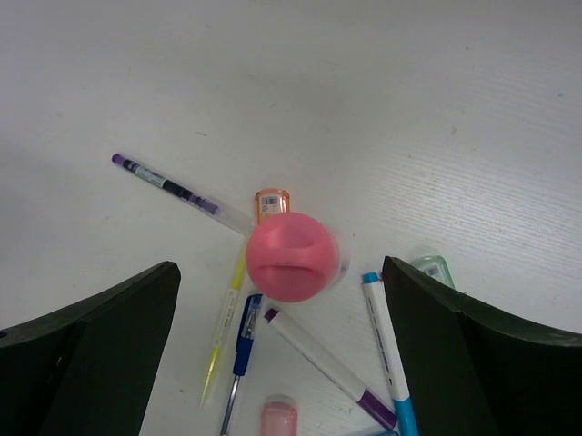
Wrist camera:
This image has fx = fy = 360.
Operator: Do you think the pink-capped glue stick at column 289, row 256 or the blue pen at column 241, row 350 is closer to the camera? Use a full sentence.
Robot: In this photo, of the pink-capped glue stick at column 289, row 256 and the blue pen at column 241, row 350, the one closer to the camera is the pink-capped glue stick.
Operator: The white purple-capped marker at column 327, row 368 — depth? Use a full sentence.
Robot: The depth of the white purple-capped marker at column 327, row 368 is 267 millimeters.
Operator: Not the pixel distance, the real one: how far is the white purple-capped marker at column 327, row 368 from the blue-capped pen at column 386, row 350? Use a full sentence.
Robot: The estimated distance from the blue-capped pen at column 386, row 350 to the white purple-capped marker at column 327, row 368 is 46 millimeters.
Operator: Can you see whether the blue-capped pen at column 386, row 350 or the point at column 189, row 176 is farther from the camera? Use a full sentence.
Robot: Ranking the blue-capped pen at column 386, row 350 and the point at column 189, row 176 by depth, the farther comes out as the point at column 189, row 176.
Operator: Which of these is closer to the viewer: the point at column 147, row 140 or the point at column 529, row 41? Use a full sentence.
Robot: Checking the point at column 147, row 140 against the point at column 529, row 41, the one with less depth is the point at column 529, row 41.
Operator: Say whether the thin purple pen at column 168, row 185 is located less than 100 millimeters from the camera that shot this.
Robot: Nope.
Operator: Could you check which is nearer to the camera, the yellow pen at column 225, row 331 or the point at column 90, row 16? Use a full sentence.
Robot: Looking at the yellow pen at column 225, row 331 and the point at column 90, row 16, the camera sits closer to the yellow pen at column 225, row 331.
